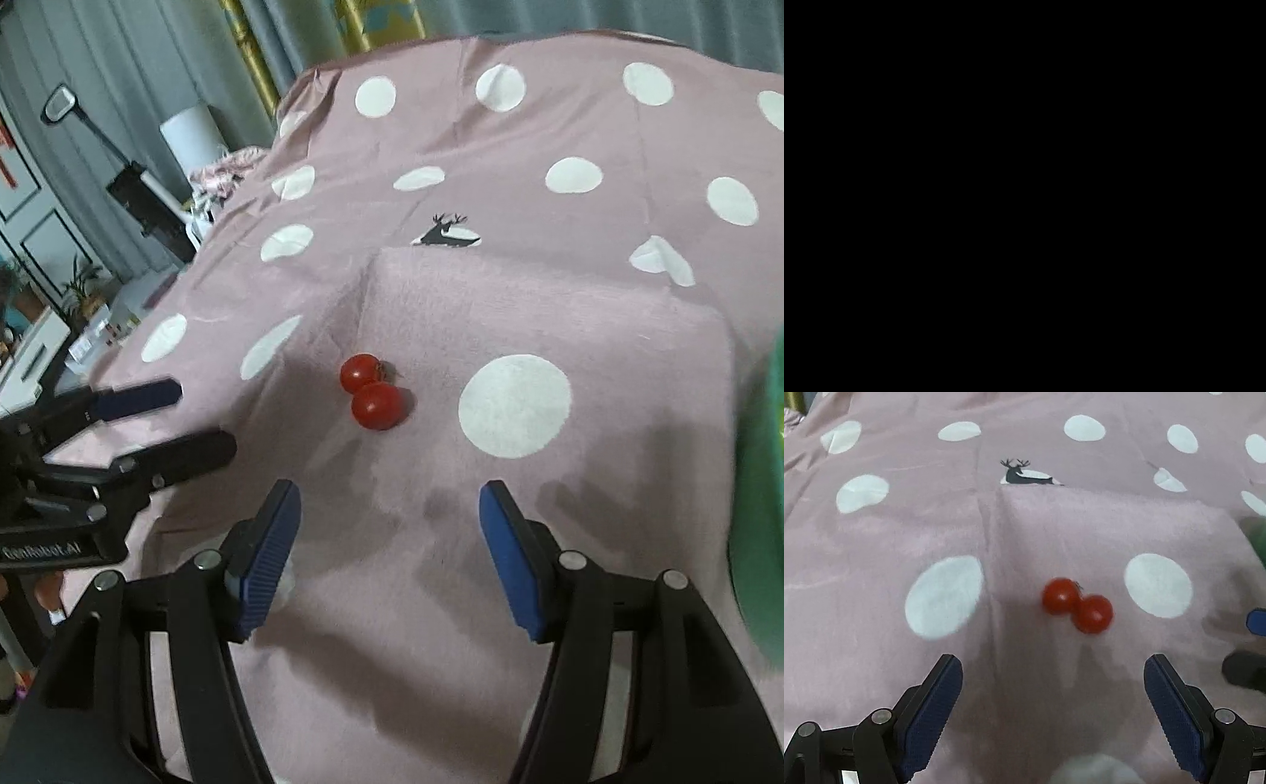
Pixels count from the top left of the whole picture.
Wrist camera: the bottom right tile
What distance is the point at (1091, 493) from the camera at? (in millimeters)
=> Around 272 millimeters.
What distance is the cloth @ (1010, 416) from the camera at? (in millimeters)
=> Around 418 millimeters.
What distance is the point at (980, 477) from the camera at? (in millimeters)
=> Around 319 millimeters.
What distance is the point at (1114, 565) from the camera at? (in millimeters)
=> Around 252 millimeters.
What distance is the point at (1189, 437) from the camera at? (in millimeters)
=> Around 428 millimeters.
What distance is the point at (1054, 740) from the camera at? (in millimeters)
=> Around 162 millimeters.
